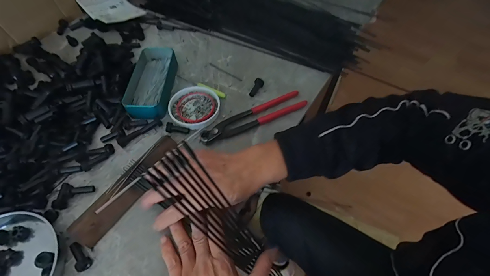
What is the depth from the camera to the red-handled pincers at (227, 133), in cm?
44.3
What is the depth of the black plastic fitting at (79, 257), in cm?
32.9
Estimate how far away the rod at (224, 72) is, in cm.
52.3
